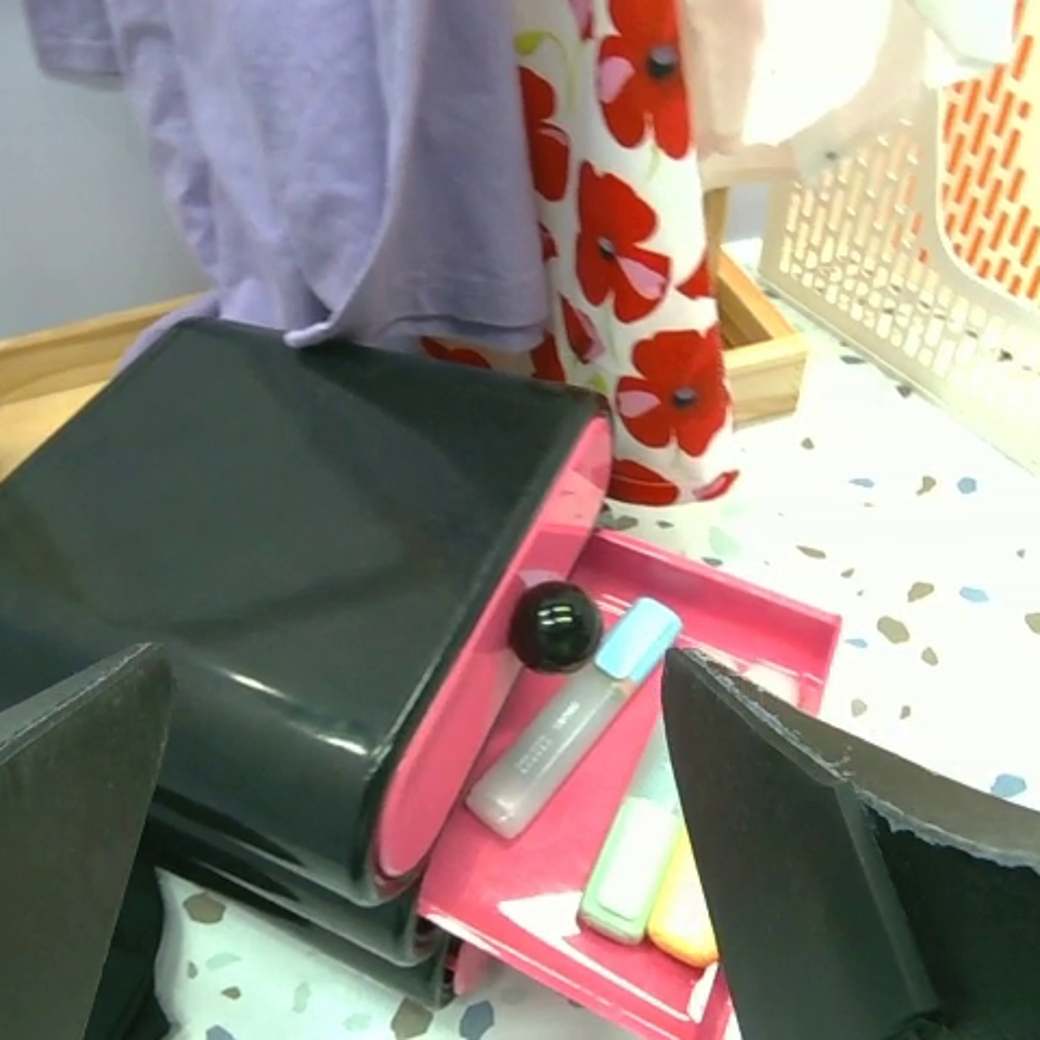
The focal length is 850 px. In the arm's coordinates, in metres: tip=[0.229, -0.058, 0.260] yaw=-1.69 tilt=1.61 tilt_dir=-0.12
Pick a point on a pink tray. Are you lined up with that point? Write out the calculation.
Pink tray: at (499, 893)
Spot straight below the gripper: (505, 943)
Offset right in the image ~ -0.003 m
Offset up in the image ~ 0.024 m
Image right, in the arm's axes = (cos(yaw), sin(yaw)) = (cos(-1.69), sin(-1.69)) = (-0.119, -0.993)
Image up, in the arm's axes = (-sin(yaw), cos(yaw)) = (0.993, -0.119)
Move = offset right * image right + offset up * image up = -0.003 * (-0.119, -0.993) + 0.024 * (0.993, -0.119) = (0.024, 0.000) m
Target = tip + move = (0.229, -0.058) + (0.024, 0.000) = (0.253, -0.058) m
Length of the move = sqrt(0.024**2 + 0.000**2) = 0.024 m
Lined up (within 0.02 m)? 0.024 >= 0.02, so no
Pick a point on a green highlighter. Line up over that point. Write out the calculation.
Green highlighter: at (629, 872)
Spot straight below the gripper: (505, 943)
Offset right in the image ~ 0.041 m
Offset up in the image ~ 0.026 m
Image right, in the arm's axes = (cos(yaw), sin(yaw)) = (cos(-1.69), sin(-1.69)) = (-0.119, -0.993)
Image up, in the arm's axes = (-sin(yaw), cos(yaw)) = (0.993, -0.119)
Move = offset right * image right + offset up * image up = 0.041 * (-0.119, -0.993) + 0.026 * (0.993, -0.119) = (0.021, -0.044) m
Target = tip + move = (0.229, -0.058) + (0.021, -0.044) = (0.250, -0.102) m
Length of the move = sqrt(0.021**2 + (-0.044)**2) = 0.049 m
Lined up to begin with (within 0.02 m)? 0.049 >= 0.02, so no
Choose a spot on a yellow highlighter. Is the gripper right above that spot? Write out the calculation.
Yellow highlighter: at (681, 930)
Spot straight below the gripper: (505, 943)
Offset right in the image ~ 0.055 m
Offset up in the image ~ 0.007 m
Image right, in the arm's axes = (cos(yaw), sin(yaw)) = (cos(-1.69), sin(-1.69)) = (-0.119, -0.993)
Image up, in the arm's axes = (-sin(yaw), cos(yaw)) = (0.993, -0.119)
Move = offset right * image right + offset up * image up = 0.055 * (-0.119, -0.993) + 0.007 * (0.993, -0.119) = (0.000, -0.055) m
Target = tip + move = (0.229, -0.058) + (0.000, -0.055) = (0.229, -0.113) m
Length of the move = sqrt(0.000**2 + (-0.055)**2) = 0.055 m
Lined up (within 0.02 m)? 0.055 >= 0.02, so no
